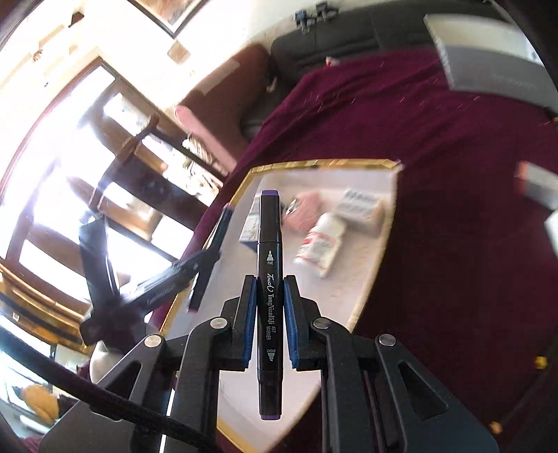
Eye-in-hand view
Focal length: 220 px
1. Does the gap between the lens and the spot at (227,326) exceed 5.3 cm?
Yes.
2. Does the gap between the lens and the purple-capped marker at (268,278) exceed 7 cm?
Yes.
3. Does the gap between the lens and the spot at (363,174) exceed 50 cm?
No.
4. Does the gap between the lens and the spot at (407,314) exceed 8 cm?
Yes.
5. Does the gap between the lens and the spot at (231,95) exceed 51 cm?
Yes.
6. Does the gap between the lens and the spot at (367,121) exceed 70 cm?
No.
